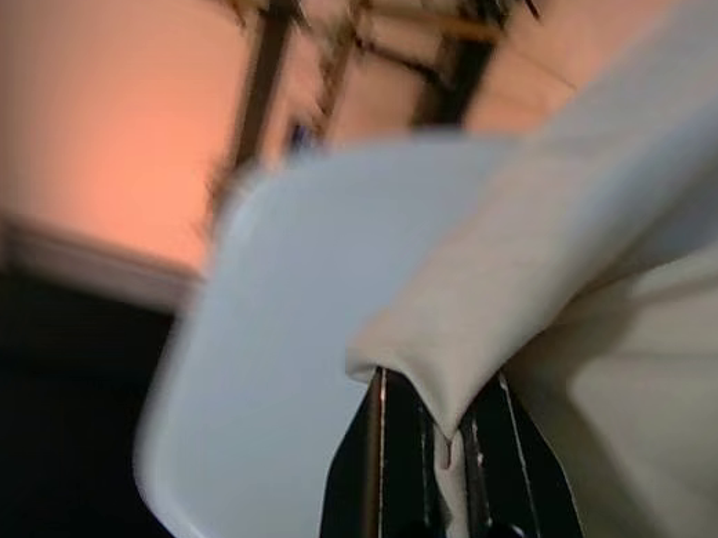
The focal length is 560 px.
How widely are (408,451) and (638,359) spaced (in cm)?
4.9

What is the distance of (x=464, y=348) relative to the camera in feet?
0.27

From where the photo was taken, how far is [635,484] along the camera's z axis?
3.30 inches

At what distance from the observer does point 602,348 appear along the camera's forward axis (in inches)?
3.82

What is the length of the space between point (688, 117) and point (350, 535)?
9.1 centimetres

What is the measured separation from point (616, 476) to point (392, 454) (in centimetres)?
4.0

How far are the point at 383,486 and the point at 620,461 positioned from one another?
4.3 centimetres

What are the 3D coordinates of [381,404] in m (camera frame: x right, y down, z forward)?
(0.003, 0.019, 0.078)

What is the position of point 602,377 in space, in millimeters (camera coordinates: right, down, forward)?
(42, 19, 94)

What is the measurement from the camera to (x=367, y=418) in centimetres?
7.7

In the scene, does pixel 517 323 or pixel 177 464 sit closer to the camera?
pixel 517 323

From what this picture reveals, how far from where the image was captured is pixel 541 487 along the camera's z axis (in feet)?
0.23

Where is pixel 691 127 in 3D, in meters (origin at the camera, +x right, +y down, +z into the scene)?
(0.060, -0.026, 0.098)

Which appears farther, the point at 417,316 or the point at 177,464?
the point at 177,464

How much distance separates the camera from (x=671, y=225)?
99mm

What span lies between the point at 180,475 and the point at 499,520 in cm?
30.6

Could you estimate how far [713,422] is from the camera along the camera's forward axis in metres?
0.09

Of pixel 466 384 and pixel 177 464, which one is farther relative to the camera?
pixel 177 464

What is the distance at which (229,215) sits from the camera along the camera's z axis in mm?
372

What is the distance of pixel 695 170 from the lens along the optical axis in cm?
9.7

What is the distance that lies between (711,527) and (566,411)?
26 mm
